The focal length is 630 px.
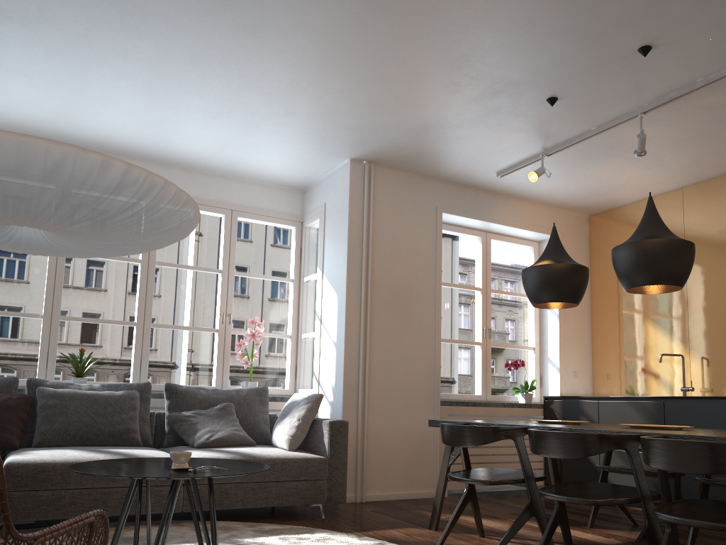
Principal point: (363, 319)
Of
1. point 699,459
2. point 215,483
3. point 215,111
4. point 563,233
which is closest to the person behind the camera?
point 699,459

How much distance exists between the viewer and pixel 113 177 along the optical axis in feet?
7.66

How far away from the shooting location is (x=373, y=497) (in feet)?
16.4

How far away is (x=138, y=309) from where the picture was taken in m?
5.19

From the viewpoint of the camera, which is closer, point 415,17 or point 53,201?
point 53,201

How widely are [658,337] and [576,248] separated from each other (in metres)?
1.24

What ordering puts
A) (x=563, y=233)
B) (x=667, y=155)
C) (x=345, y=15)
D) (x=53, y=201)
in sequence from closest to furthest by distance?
(x=53, y=201), (x=345, y=15), (x=667, y=155), (x=563, y=233)

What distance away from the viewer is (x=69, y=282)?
55.3 m

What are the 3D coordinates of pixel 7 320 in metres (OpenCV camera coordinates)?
(-30.52, 0.06, 53.82)

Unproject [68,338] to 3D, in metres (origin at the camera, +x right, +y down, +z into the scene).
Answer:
(-25.70, 1.67, 54.71)

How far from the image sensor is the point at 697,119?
172 inches

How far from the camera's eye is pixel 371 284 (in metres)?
5.17

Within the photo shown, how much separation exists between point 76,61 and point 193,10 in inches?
39.9

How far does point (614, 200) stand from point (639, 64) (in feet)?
8.36

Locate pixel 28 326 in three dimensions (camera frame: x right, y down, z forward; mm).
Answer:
(-28875, 551, 54156)

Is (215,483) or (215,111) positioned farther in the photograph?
(215,111)

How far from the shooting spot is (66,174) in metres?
2.24

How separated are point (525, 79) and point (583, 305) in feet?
10.2

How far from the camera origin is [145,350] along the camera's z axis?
5.19 metres

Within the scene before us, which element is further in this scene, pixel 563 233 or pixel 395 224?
pixel 563 233

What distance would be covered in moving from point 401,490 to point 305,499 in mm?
1262

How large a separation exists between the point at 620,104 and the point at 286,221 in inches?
120

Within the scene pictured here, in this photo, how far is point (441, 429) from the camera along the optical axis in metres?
3.48
